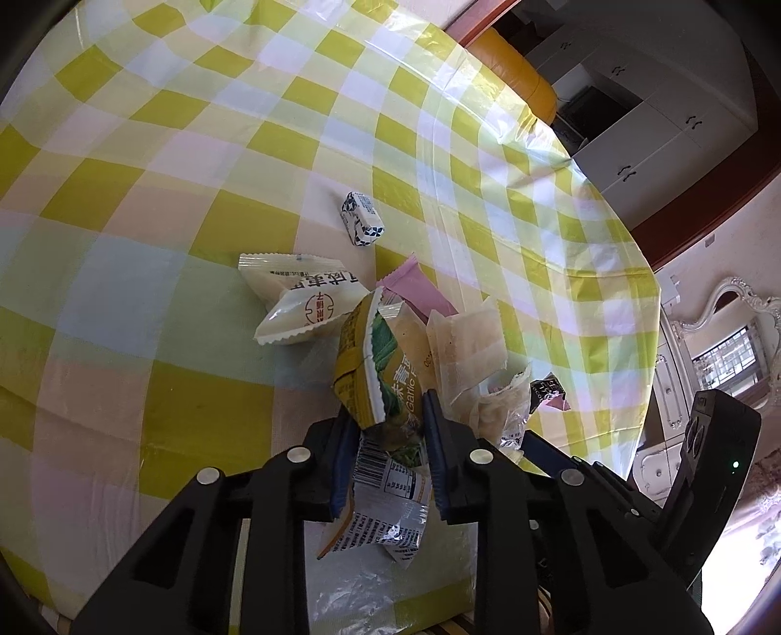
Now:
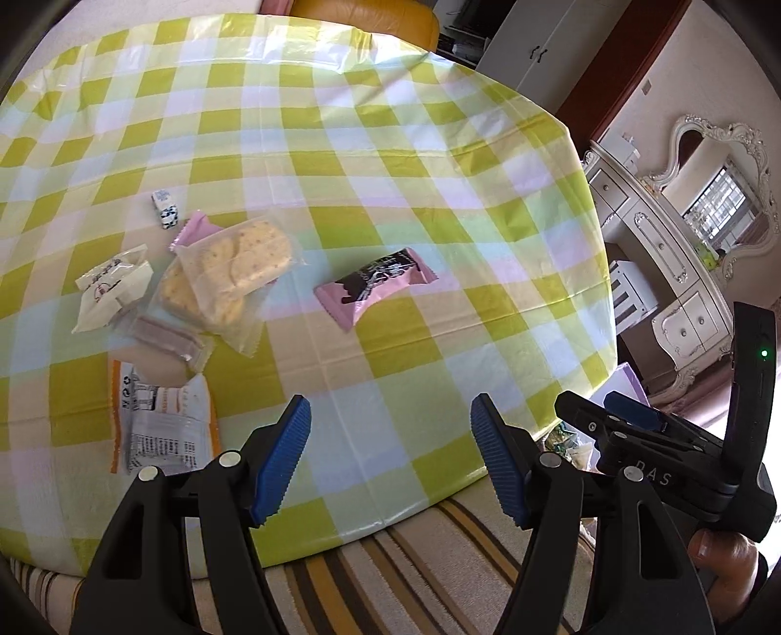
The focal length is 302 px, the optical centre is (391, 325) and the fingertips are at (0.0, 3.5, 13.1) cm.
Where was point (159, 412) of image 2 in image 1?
[416, 502]
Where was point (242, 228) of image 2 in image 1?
[482, 317]
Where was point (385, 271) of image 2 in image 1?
[550, 395]
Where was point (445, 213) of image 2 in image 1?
[557, 333]
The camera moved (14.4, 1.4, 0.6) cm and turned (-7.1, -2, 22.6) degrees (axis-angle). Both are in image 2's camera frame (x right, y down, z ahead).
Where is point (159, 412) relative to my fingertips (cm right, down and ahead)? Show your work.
In image 1: (416, 502)
Lens distortion: too large to triangulate
Depth ≈ 10.7 cm
Right of the camera ≈ -11.0 cm
Down from the camera ≈ 4.1 cm
Offset = (right, down, depth) − fingertips = (-11.0, 4.1, 10.7) − (0.0, 3.5, 13.1) = (-11.0, 0.6, -2.4) cm
Between the fingers? no
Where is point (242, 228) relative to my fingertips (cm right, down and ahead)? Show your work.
In image 1: (482, 317)
Lens distortion: too large to triangulate
Depth ≈ 16.7 cm
Right of the camera ≈ -9.4 cm
Down from the camera ≈ -6.1 cm
Offset = (right, down, depth) − fingertips = (-9.4, -6.1, 16.7) − (0.0, 3.5, 13.1) = (-9.4, -9.6, 3.6) cm
Between the fingers? no
